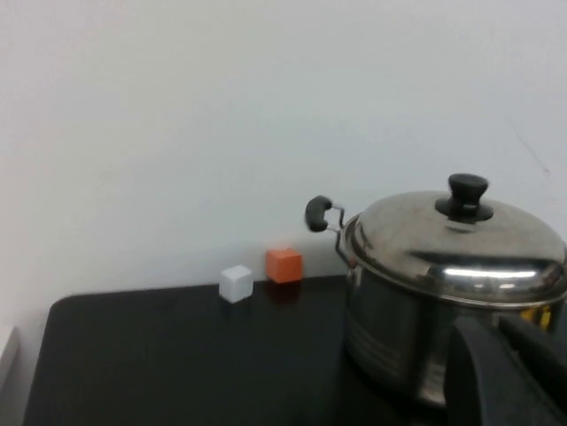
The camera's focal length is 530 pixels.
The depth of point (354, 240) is 518 mm.
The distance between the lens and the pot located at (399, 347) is 484 mm.
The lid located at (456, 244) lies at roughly 458 mm from the camera.
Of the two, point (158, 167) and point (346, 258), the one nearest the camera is point (346, 258).
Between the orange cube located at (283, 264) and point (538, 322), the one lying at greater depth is the orange cube located at (283, 264).
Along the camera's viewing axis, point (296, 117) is 646 mm out.
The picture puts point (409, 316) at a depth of 464 mm.
